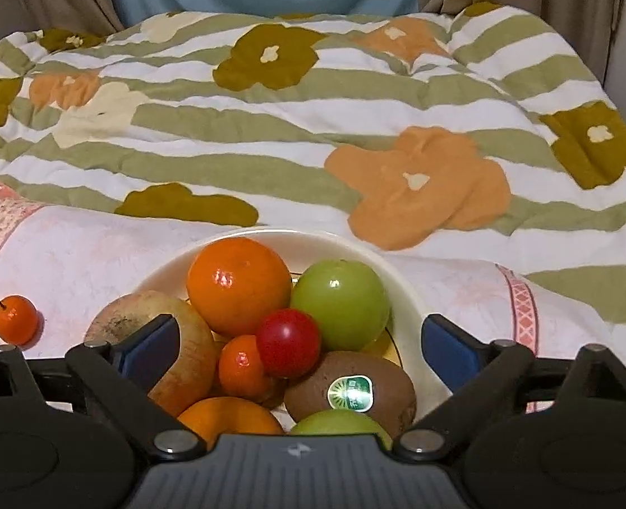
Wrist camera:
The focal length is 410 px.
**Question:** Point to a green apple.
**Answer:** x=342, y=305

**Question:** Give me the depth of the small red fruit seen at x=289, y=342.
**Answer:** approx. 7.6 inches

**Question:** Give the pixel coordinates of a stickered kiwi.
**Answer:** x=350, y=392

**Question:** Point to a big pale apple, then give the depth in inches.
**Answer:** x=112, y=319, 7.6 inches

